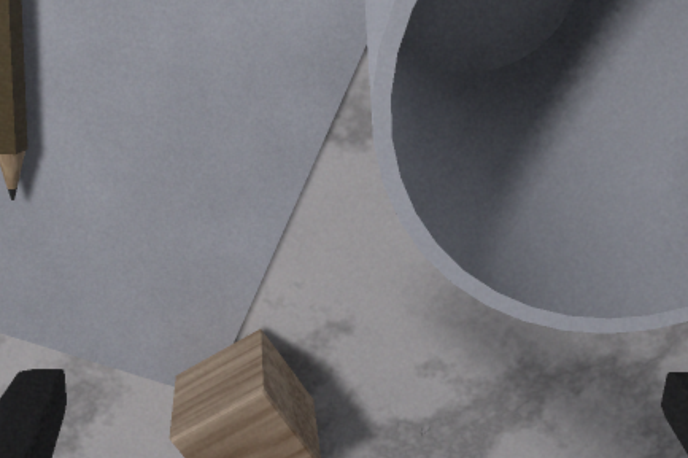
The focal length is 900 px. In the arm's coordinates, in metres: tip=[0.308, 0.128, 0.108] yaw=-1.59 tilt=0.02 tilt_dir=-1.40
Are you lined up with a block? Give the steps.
Block: at (245, 422)
Where the gripper would land: (305, 110)
Error right in the image ~ -0.017 m
Error up in the image ~ -0.082 m
Image right, in the arm's axes = (cos(yaw), sin(yaw)) = (cos(-1.59), sin(-1.59)) = (-0.019, -1.000)
Image up, in the arm's axes = (-sin(yaw), cos(yaw)) = (1.000, -0.019)
Move = error right * image right + error up * image up = -0.017 * (-0.019, -1.000) + (-0.082) * (1.000, -0.019) = (-0.082, 0.019) m
Target = tip + move = (0.308, 0.128) + (-0.082, 0.019) = (0.226, 0.147) m
Length of the move = sqrt((-0.082)**2 + 0.019**2) = 0.084 m
Lined up (within 0.02 m)? 0.084 >= 0.02, so no
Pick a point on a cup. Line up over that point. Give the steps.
Cup: at (610, 64)
Where the gripper would land: (305, 110)
Error right in the image ~ 0.072 m
Error up in the image ~ 0.023 m
Image right, in the arm's axes = (cos(yaw), sin(yaw)) = (cos(-1.59), sin(-1.59)) = (-0.019, -1.000)
Image up, in the arm's axes = (-sin(yaw), cos(yaw)) = (1.000, -0.019)
Move = error right * image right + error up * image up = 0.072 * (-0.019, -1.000) + 0.023 * (1.000, -0.019) = (0.022, -0.072) m
Target = tip + move = (0.308, 0.128) + (0.022, -0.072) = (0.330, 0.056) m
Length of the move = sqrt(0.022**2 + (-0.072)**2) = 0.075 m
Lined up before moving (within 0.02 m)? 0.075 >= 0.02, so no
